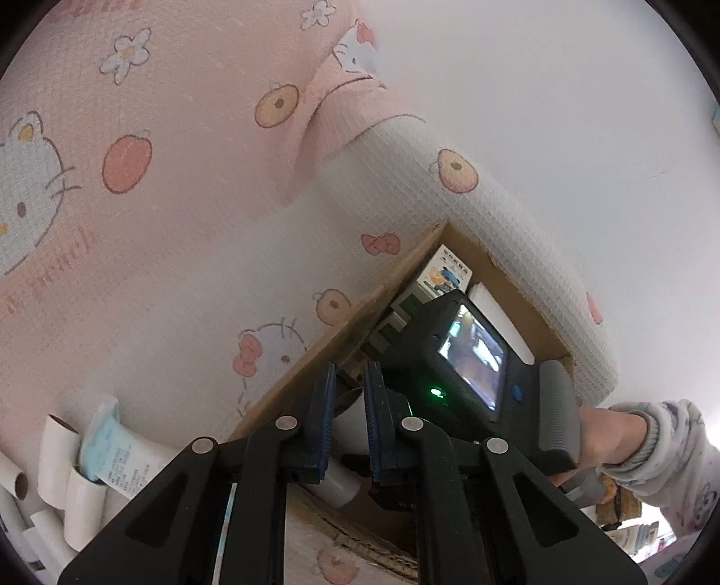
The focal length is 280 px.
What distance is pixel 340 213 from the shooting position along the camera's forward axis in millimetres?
374

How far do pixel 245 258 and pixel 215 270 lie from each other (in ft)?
0.157

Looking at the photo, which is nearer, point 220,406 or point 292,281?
point 220,406

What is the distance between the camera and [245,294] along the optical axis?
0.347 meters

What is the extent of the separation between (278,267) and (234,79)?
26.9 centimetres

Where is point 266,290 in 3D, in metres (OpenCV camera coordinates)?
(-0.121, -0.013, 0.363)

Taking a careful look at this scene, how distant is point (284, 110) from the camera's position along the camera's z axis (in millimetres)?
302

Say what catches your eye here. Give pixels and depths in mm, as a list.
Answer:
- Hello Kitty bedding (158, 216): 264 mm

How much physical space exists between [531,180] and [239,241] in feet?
1.463

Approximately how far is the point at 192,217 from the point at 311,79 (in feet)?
0.802

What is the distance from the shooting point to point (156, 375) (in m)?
0.248

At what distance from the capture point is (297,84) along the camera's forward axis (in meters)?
0.282

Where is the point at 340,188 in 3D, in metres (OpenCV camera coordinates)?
(-0.020, -0.150, 0.350)

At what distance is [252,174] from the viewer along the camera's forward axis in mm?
338

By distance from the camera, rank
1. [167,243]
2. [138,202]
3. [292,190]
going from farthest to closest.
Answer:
[292,190] → [167,243] → [138,202]

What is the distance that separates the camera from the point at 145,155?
0.207 meters

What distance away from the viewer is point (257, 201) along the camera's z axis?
369 millimetres

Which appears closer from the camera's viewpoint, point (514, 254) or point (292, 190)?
point (514, 254)
